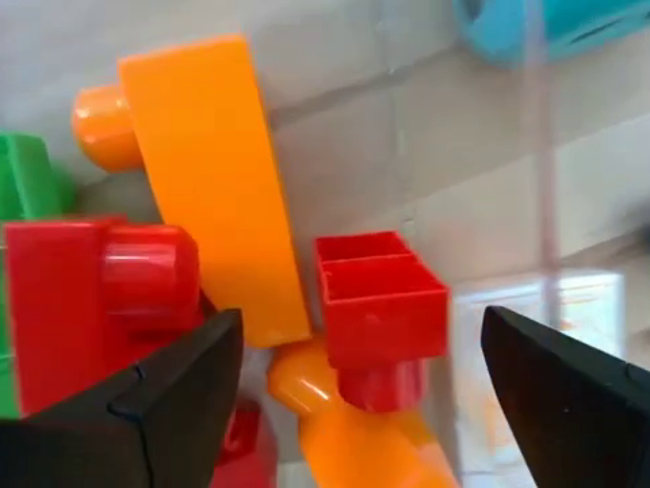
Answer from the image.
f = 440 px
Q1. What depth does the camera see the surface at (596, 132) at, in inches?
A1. Estimated at 6.9in.

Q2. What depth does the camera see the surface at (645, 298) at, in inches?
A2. Estimated at 7.3in.

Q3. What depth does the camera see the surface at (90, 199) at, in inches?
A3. Estimated at 6.5in.

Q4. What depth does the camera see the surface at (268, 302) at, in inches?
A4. Estimated at 5.4in.

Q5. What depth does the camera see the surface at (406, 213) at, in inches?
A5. Estimated at 6.8in.

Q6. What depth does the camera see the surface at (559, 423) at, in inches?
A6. Estimated at 3.0in.

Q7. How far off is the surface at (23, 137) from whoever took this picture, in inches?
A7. About 5.2in from the camera.

